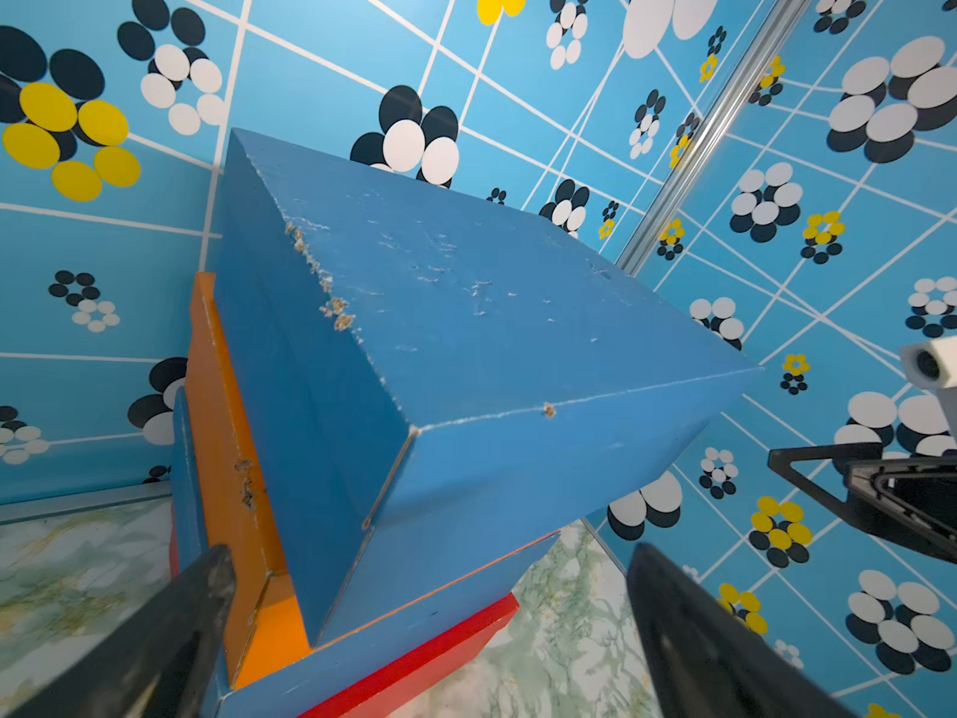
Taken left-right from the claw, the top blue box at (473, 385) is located 17 mm right.
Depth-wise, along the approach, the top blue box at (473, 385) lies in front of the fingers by 48 mm.
